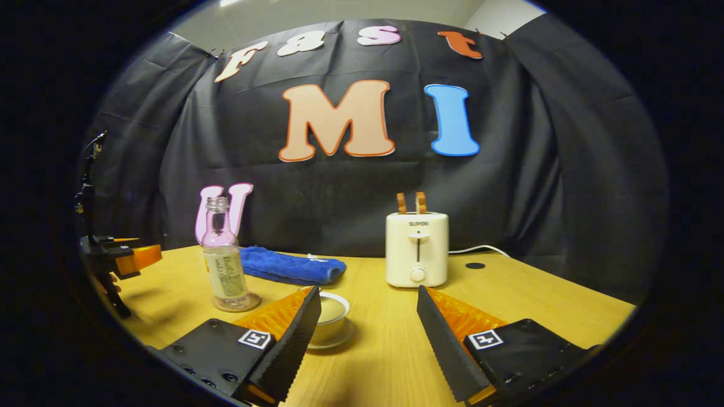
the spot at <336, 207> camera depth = 664 mm
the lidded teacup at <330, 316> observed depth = 191 mm
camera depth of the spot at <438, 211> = 598 mm
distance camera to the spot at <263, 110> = 640 mm
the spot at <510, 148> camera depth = 517 mm
